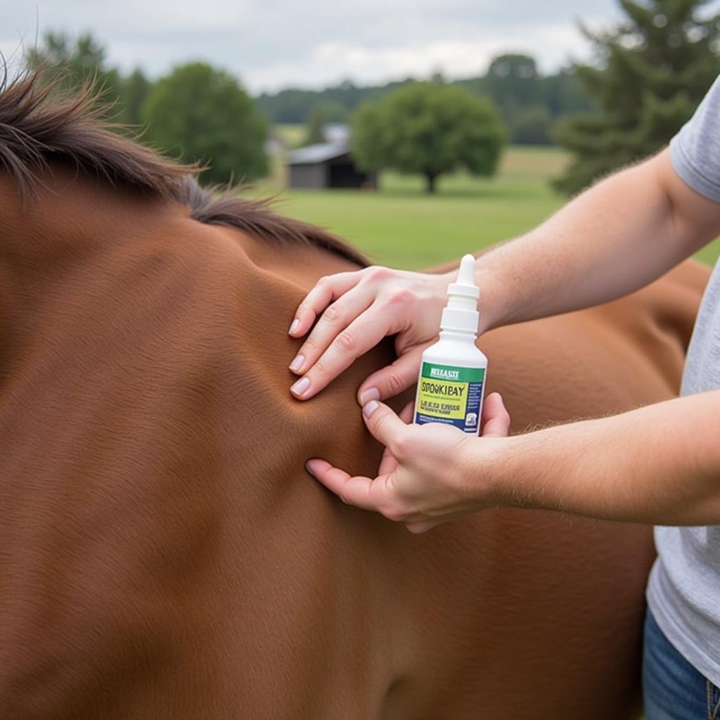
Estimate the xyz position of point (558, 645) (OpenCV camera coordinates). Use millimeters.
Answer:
(339, 487, 1451)

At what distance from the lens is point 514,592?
1.38m

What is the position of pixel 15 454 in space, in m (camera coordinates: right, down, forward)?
(-0.39, 0.11, 0.97)

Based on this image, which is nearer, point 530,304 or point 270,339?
point 270,339

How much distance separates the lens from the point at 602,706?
1.58 meters

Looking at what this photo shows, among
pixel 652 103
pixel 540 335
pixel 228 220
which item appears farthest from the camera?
pixel 652 103

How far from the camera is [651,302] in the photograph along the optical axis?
6.91 feet

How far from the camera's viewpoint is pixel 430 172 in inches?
1757

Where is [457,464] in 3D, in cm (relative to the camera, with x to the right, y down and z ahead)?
(11, 12, 99)

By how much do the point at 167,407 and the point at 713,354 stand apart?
762mm

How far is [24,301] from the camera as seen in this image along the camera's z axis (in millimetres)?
1017

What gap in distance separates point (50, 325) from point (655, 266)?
1.06 meters

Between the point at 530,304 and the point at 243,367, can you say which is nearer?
the point at 243,367

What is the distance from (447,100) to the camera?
46.2m

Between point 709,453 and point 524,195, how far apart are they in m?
34.0

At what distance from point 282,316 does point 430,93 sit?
160 ft

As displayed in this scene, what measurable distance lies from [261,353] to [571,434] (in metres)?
0.41

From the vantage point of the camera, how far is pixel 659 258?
1543mm

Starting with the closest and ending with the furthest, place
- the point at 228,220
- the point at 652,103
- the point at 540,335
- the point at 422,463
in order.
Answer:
the point at 422,463, the point at 228,220, the point at 540,335, the point at 652,103

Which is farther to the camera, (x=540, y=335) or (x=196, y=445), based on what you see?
(x=540, y=335)

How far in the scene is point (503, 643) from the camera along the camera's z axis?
1.37 m

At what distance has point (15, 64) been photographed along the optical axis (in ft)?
3.75

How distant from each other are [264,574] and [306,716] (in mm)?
189
